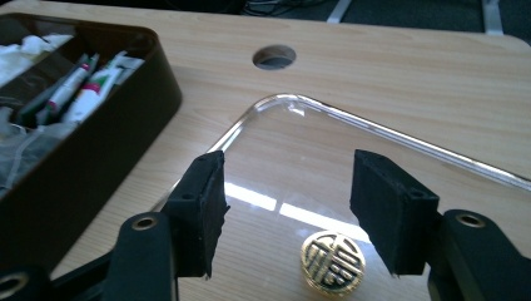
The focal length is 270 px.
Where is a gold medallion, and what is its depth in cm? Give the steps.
Pixel: (332, 260)
Edge pixels: (302, 263), (365, 263)
Span in the image = 365 - 302 = 63 px
True span: about 3.3 cm
Distance from the camera = focal length * true span / span in the image = 270 * 3.3 / 63 = 14.1 cm
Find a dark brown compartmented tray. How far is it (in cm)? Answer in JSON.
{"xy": [50, 206], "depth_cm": 17.2}
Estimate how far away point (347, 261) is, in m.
0.145
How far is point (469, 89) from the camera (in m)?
0.248
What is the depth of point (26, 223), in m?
0.161
